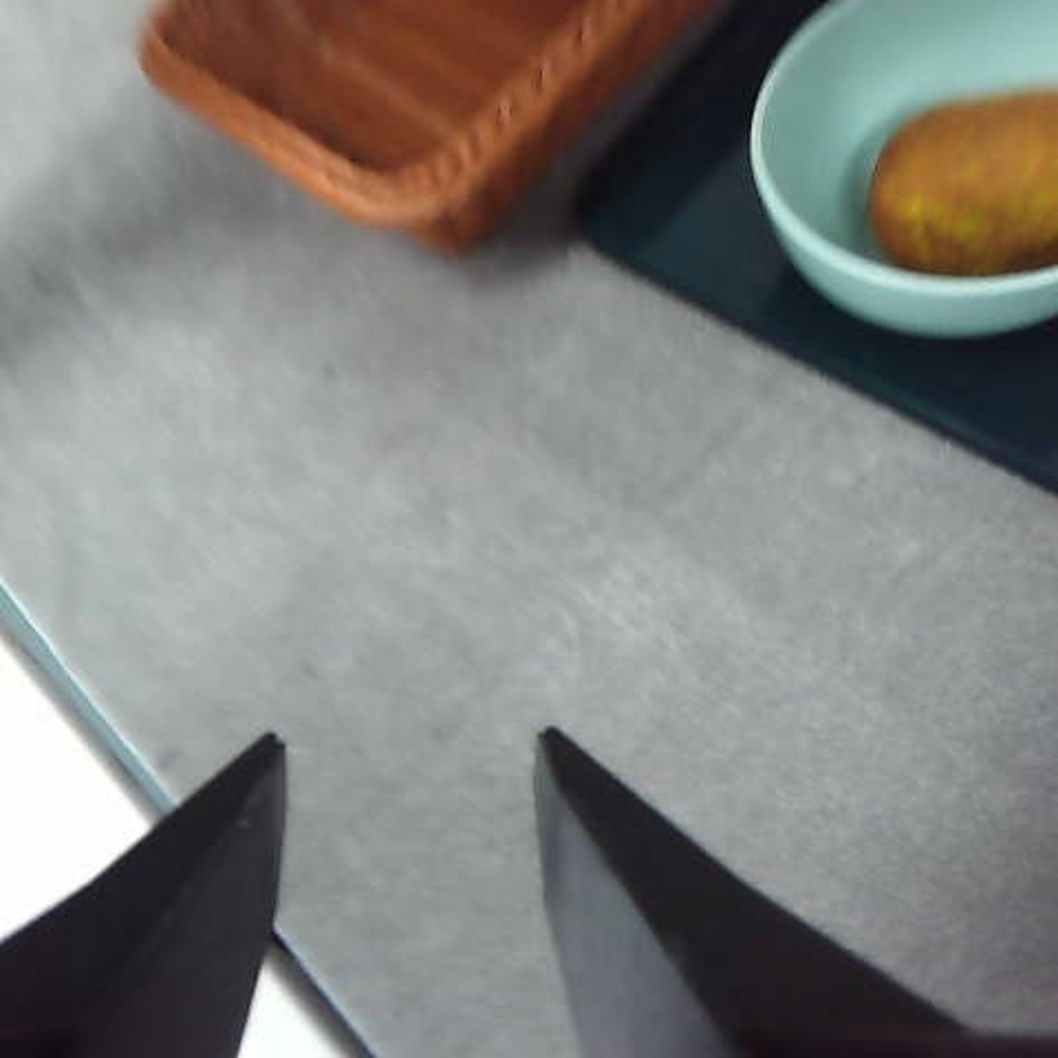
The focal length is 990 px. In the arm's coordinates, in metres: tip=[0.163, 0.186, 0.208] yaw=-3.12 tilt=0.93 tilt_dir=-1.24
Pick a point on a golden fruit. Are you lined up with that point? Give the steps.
Golden fruit: pixel (988, 181)
Where the gripper would land if lowered vertically: (656, 935)
Gap right in the image ≈ 0.122 m
Gap up in the image ≈ 0.188 m
Image right, in the arm's axes = (cos(yaw), sin(yaw)) = (cos(-3.12), sin(-3.12)) = (-1.000, -0.022)
Image up, in the arm's axes = (-sin(yaw), cos(yaw)) = (0.022, -1.000)
Move = gap right × image right + gap up × image up = 0.122 × (-1.000, -0.022) + 0.188 × (0.022, -1.000) = (-0.118, -0.191) m
Target = tip + move = (0.163, 0.186) + (-0.118, -0.191) = (0.045, -0.005) m
Length of the move = √((-0.118)² + (-0.191)²) = 0.225 m
Lined up (within 0.02 m)? 0.225 ≥ 0.02, so no
